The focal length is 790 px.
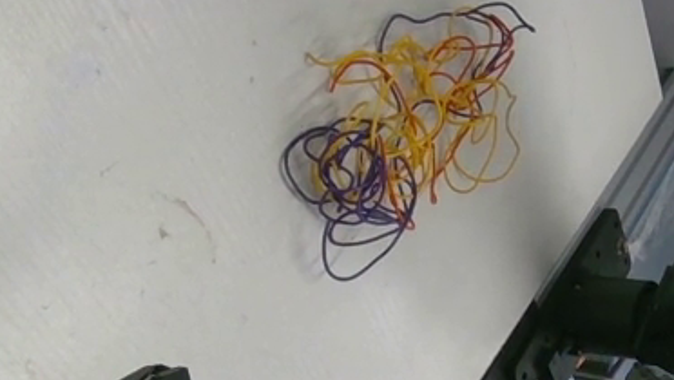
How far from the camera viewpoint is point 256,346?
15.32 inches

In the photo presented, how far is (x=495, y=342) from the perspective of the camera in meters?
0.541

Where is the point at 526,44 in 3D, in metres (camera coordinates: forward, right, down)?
(0.563, 0.138, -0.106)

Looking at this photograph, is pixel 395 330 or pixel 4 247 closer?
pixel 4 247

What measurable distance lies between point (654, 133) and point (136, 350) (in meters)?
0.575

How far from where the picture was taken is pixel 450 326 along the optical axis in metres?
0.504

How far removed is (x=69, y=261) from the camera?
32.1 cm

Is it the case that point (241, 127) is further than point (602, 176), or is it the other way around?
point (602, 176)

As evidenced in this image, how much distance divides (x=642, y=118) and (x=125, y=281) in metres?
0.540

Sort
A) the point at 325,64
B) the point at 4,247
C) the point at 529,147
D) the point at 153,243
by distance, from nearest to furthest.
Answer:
the point at 4,247
the point at 153,243
the point at 325,64
the point at 529,147

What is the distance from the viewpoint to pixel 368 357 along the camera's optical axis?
0.447 m

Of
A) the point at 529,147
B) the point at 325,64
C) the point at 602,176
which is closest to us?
the point at 325,64

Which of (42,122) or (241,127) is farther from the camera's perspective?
(241,127)

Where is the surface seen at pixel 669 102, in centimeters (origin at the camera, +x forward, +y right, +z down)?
(75.9, 33.4, -9.1)

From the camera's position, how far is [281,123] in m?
0.401

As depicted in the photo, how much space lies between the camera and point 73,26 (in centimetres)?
32.4

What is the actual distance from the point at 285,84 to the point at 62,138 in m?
0.121

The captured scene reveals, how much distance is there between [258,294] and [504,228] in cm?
22.4

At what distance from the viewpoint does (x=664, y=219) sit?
29.77 inches

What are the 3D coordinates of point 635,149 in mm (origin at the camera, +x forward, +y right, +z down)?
(706, 279, -40)

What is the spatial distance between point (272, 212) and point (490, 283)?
20.3cm

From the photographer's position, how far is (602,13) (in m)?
0.648

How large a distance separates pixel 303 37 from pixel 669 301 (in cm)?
31.9
